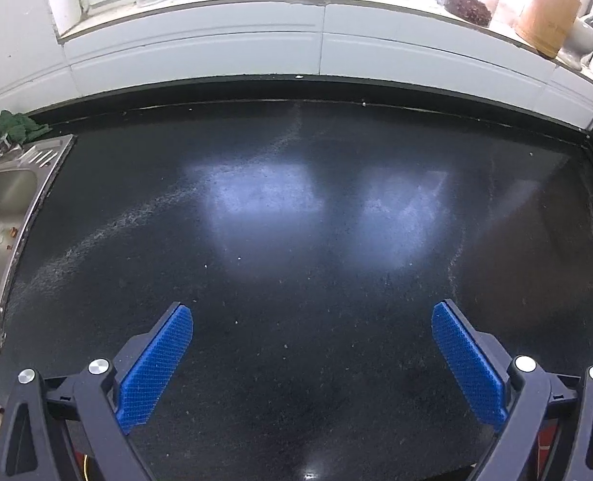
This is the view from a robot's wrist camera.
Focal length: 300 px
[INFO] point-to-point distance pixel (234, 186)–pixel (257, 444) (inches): 11.1
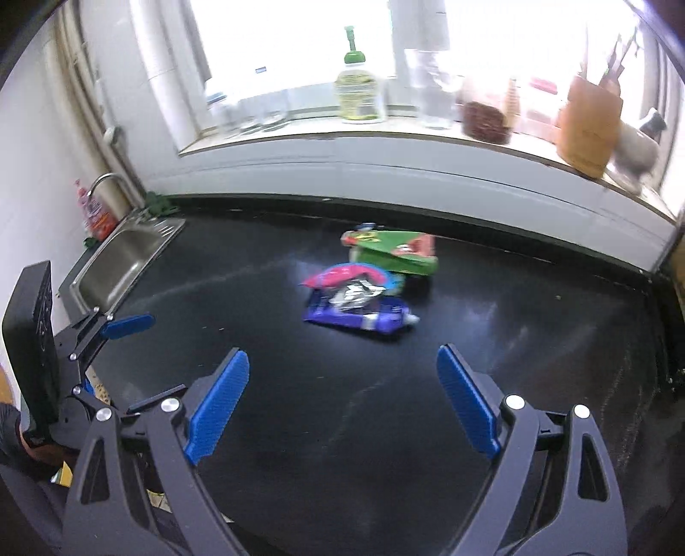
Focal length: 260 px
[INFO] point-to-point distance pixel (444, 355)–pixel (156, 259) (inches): 26.3
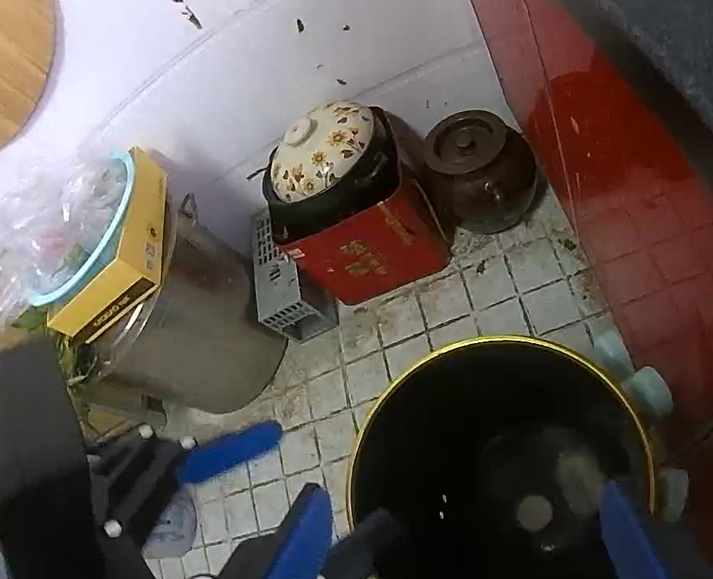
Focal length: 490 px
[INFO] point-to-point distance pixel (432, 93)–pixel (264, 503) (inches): 36.9
